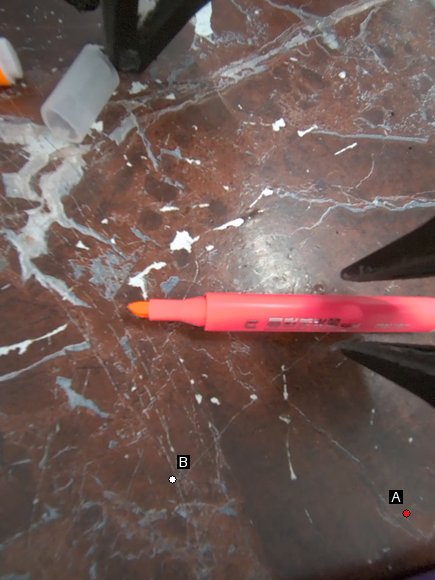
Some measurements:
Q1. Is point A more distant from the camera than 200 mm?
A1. No.

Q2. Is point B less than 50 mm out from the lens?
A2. No.

